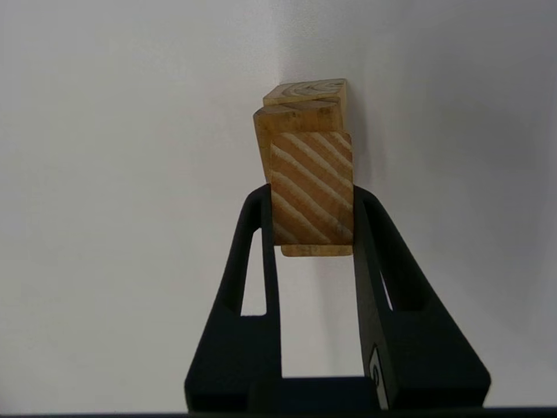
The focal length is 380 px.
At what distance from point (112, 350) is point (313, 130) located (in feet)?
0.889

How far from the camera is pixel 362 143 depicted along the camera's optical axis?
0.551 feet

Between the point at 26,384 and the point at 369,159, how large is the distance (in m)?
0.399

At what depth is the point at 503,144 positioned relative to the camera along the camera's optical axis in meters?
0.154

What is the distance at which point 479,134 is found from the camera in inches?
6.07

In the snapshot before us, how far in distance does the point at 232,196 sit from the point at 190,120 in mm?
44

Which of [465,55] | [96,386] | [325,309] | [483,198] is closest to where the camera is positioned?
[465,55]

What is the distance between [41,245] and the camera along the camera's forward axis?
257 millimetres

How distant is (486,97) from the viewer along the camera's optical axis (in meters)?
0.147

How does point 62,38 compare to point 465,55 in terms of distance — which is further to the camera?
point 62,38

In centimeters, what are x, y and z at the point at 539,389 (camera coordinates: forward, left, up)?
(21.2, -15.3, -10.6)

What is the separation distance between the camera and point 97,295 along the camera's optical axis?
26.9 cm

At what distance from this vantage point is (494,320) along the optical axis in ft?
0.644

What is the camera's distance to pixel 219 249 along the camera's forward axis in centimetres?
21.9

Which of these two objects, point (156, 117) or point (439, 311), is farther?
point (156, 117)

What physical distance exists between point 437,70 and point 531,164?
0.188ft

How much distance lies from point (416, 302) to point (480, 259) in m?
0.118

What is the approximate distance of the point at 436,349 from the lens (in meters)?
0.069

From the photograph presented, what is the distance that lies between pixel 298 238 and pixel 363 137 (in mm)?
70

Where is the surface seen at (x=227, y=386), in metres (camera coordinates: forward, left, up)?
(0.065, 0.009, -0.031)

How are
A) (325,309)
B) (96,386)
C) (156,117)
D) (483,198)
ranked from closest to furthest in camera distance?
(483,198)
(156,117)
(325,309)
(96,386)

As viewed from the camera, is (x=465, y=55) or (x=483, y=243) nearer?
(x=465, y=55)

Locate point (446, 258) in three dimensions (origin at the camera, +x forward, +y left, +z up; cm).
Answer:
(18.5, -8.4, -2.5)
